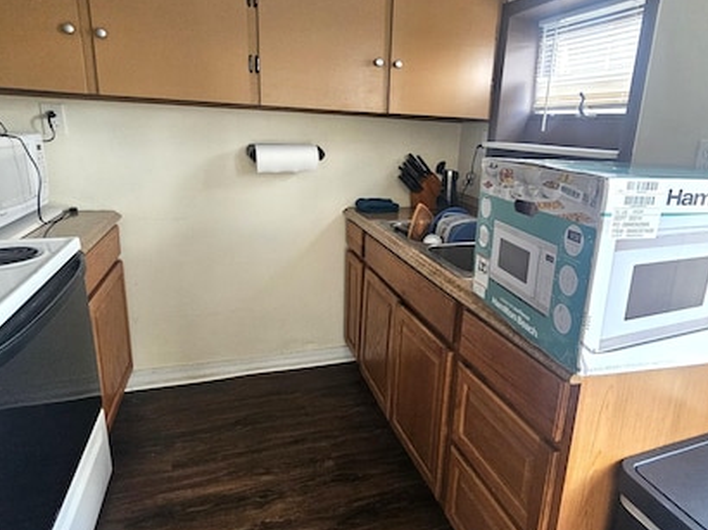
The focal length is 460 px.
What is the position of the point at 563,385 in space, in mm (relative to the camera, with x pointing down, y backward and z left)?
(248, -912, -436)

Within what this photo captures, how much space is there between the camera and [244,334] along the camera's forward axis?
2.53 m

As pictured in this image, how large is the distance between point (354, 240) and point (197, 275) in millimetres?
800

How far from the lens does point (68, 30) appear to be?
1706 mm

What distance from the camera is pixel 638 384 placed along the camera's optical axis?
3.09 feet

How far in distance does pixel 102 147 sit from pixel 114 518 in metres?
1.48

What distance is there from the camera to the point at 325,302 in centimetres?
261

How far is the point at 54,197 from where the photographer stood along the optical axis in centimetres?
215

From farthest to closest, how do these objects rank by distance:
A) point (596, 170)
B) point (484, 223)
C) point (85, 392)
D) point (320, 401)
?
1. point (320, 401)
2. point (85, 392)
3. point (484, 223)
4. point (596, 170)

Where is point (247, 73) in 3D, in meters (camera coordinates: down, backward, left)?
(-0.78, -1.90, 0.42)

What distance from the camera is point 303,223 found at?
2450 millimetres

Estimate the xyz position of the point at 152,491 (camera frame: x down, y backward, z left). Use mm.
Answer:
(815, -1774, 711)

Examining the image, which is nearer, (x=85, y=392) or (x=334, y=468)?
(x=85, y=392)

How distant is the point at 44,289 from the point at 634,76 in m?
1.80

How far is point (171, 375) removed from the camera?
247 centimetres

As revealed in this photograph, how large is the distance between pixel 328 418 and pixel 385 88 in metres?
1.53

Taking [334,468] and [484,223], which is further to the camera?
[334,468]

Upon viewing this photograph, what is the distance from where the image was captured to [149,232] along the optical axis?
89.7 inches

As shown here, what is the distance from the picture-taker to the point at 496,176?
106 cm

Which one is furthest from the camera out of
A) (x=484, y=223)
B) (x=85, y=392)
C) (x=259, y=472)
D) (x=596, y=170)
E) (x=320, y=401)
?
(x=320, y=401)

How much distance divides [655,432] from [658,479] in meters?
0.11

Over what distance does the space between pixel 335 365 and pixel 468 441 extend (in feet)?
4.59

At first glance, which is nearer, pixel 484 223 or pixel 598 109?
pixel 484 223
